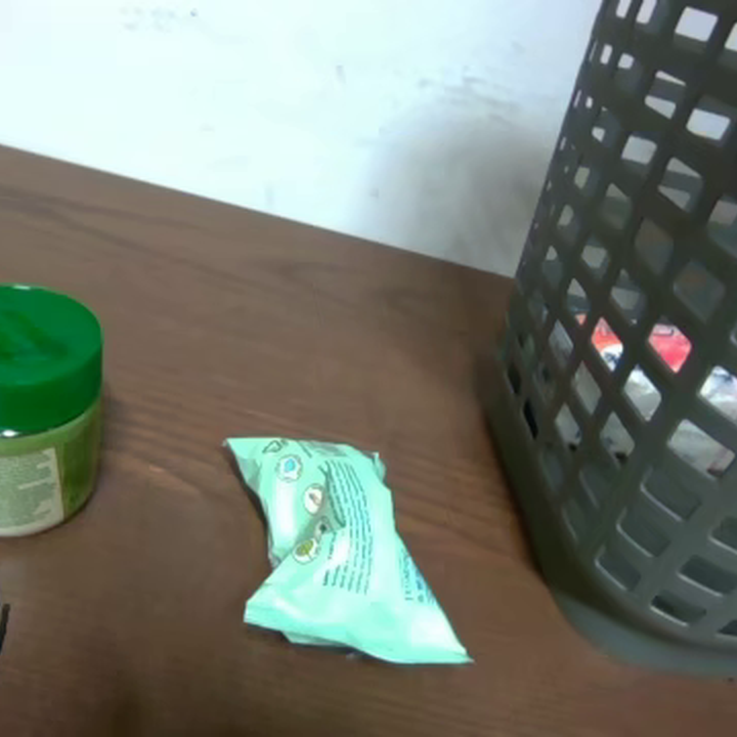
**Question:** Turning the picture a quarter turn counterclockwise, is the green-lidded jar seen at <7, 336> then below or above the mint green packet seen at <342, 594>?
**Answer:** below

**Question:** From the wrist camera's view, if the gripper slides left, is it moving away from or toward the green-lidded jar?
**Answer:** toward

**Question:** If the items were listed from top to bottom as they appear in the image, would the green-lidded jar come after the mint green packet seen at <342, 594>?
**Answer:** no

